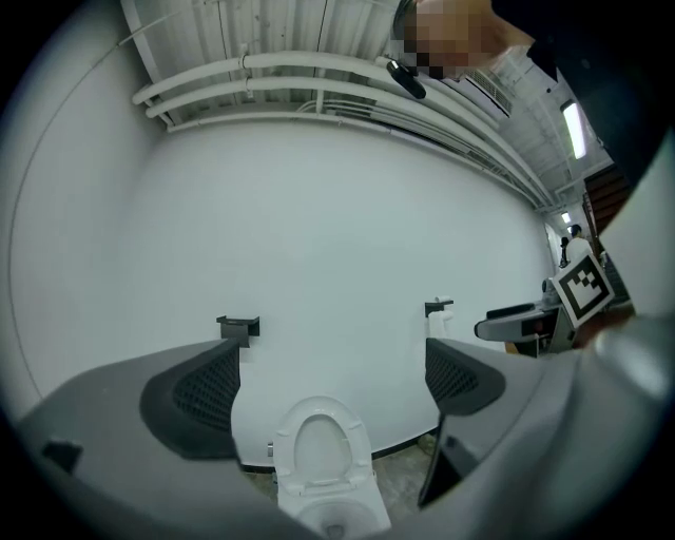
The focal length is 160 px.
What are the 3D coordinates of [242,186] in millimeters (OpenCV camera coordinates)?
(-565, -482, 808)

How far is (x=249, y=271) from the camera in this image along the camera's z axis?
0.739 m

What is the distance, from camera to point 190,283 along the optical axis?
65.9 cm

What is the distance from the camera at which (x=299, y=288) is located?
2.538 feet

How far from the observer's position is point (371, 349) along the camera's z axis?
0.787 m

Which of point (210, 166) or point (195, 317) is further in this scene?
point (210, 166)

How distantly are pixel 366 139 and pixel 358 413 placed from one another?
74.77 inches

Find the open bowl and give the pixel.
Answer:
(333, 517)

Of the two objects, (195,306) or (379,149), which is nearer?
(195,306)

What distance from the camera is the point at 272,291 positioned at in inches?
29.35

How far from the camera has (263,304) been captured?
725 millimetres

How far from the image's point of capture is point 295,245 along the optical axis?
2.656ft

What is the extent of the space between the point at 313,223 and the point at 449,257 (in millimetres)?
978

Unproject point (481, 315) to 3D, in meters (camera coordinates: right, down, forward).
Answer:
(1.183, 0.404, 0.999)

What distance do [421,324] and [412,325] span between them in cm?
6.5

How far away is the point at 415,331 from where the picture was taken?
85.6 cm

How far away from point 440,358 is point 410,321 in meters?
0.929
